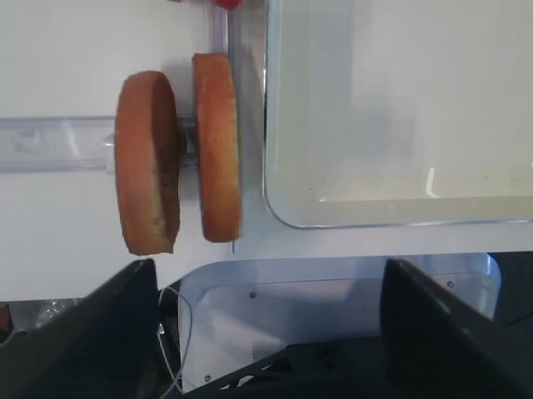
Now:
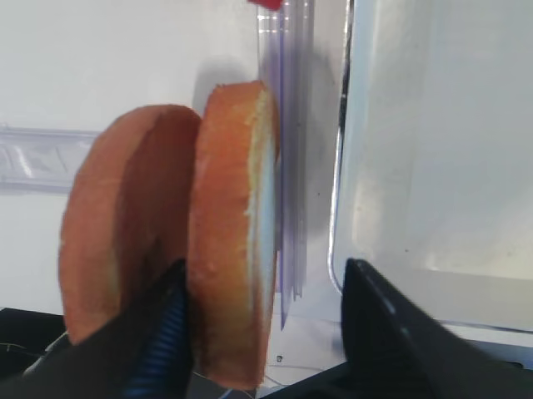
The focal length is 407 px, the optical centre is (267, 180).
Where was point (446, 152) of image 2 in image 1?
[326, 115]
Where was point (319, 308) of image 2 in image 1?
[255, 248]
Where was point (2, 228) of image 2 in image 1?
out of view
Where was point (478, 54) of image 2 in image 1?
[335, 52]
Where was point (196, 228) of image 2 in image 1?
[204, 112]
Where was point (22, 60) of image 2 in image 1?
[22, 61]
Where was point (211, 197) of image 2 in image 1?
[211, 95]
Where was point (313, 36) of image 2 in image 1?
[240, 42]
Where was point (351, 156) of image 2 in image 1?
[269, 122]
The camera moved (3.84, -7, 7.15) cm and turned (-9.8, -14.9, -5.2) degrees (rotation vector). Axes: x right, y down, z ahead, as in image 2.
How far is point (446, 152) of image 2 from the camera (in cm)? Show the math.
In image 1: (326, 115)
Lens distortion: small
Without the rotation = (326, 115) rotated by (9.8, 14.9, 5.2) degrees = (457, 44)
Disparity in y = 44 - 152 = -108 px
Pixels from centre = 44 - 180 = -136 px
Depth = (focal length * move down - pixels from centre * move ahead) / disparity = (407 * (-7) - (-136) * 7.15) / (-108) = (-2849 - (-972.4)) / (-108) = -1876.6 / (-108) = 17.4 cm
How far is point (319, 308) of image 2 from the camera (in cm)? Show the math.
In image 1: (255, 248)
Lens distortion: small
Without the rotation = (255, 248) rotated by (9.8, 14.9, 5.2) degrees = (359, 182)
Disparity in y = 182 - 308 = -126 px
Pixels from centre = 182 - 180 = 2 px
Depth = (focal length * move down - pixels from centre * move ahead) / disparity = (407 * (-7) - 2 * 7.15) / (-126) = (-2849 - 14.3) / (-126) = -2863.3 / (-126) = 22.7 cm
